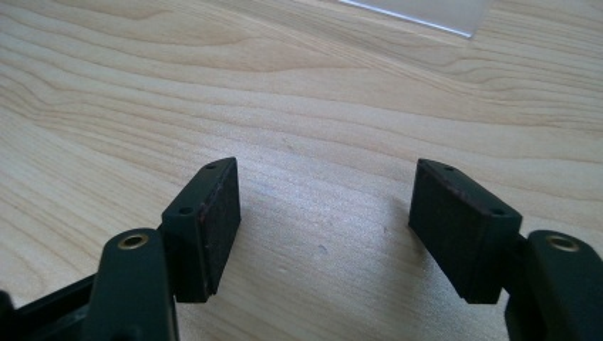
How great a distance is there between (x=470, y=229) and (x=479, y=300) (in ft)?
0.05

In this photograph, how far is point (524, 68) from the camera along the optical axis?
0.459ft

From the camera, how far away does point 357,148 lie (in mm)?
119

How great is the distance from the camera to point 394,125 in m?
0.12

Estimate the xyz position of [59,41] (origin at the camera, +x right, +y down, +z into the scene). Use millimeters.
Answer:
(-117, -63, 148)

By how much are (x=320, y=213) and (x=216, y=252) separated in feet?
0.14

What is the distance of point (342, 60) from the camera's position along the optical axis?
14.2 centimetres

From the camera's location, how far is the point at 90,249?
100 millimetres

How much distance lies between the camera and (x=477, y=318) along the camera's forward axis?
0.09 meters

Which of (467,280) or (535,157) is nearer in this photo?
(467,280)

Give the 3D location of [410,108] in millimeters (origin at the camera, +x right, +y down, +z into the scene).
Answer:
(46, -26, 129)

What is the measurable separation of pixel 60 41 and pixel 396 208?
172 mm

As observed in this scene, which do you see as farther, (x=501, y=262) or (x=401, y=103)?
(x=401, y=103)

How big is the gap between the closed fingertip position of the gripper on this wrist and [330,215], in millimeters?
10

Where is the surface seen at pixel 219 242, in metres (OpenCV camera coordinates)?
(-0.019, 0.017, 0.075)

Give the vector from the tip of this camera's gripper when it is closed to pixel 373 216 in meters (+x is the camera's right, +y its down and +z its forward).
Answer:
(0.016, 0.007, -0.007)

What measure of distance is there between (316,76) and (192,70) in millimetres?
56

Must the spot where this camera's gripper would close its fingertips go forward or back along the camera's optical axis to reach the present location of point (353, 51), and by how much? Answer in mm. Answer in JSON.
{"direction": "forward", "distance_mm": 32}

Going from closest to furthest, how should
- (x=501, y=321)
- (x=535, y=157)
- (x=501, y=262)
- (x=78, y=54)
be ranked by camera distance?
(x=501, y=262) → (x=501, y=321) → (x=535, y=157) → (x=78, y=54)

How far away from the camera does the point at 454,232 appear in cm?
7.5

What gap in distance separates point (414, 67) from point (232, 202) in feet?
0.34

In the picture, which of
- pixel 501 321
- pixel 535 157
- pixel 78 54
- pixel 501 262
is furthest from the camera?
pixel 78 54

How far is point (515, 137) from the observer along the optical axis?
0.399 feet

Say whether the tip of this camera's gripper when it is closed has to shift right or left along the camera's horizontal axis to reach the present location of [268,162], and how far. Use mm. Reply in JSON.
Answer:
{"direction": "left", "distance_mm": 21}

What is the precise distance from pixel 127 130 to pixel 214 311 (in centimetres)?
8.0

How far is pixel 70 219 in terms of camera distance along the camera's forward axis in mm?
105

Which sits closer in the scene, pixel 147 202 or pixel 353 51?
pixel 147 202
